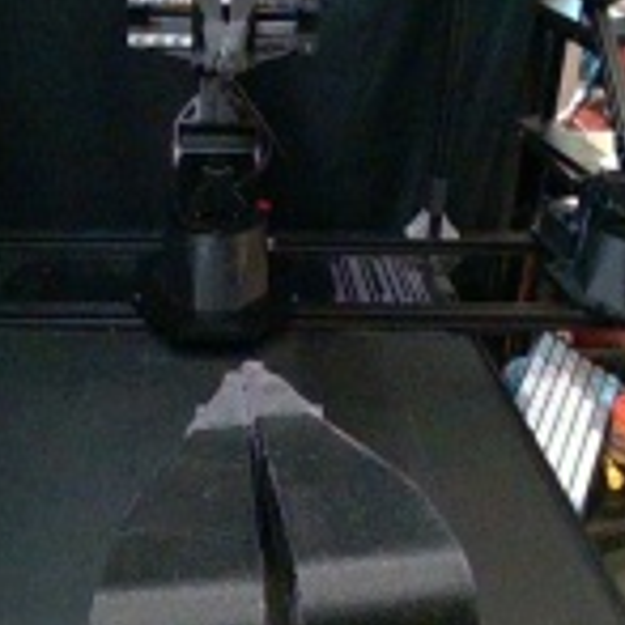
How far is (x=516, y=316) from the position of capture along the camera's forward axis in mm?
819

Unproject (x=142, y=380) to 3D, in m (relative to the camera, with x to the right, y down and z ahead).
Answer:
(-0.178, 0.053, 0.681)

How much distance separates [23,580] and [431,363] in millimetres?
456

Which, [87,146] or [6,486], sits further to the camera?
[87,146]

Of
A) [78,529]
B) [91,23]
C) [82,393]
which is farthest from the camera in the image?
[91,23]

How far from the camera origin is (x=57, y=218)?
0.93m

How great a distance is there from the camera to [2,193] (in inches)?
35.80

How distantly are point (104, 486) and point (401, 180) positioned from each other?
58.5cm

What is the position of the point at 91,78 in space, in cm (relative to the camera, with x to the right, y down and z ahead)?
(-30.1, -23.9, 87.4)

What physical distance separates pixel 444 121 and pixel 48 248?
0.56m

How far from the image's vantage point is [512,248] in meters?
0.91

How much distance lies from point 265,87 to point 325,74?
0.08 metres

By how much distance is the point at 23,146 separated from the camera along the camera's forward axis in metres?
0.89

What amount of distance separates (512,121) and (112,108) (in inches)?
22.20

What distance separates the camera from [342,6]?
35.02 inches

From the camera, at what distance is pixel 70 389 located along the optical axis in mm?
660

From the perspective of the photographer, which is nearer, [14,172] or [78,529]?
[78,529]

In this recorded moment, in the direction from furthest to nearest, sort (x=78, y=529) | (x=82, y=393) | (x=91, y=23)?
(x=91, y=23)
(x=82, y=393)
(x=78, y=529)

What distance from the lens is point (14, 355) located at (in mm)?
692

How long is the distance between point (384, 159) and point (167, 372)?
17.13 inches

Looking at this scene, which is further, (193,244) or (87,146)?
(87,146)

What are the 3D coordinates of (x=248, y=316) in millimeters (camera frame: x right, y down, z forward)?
(-72, 3, 741)

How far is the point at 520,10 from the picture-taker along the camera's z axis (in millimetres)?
927
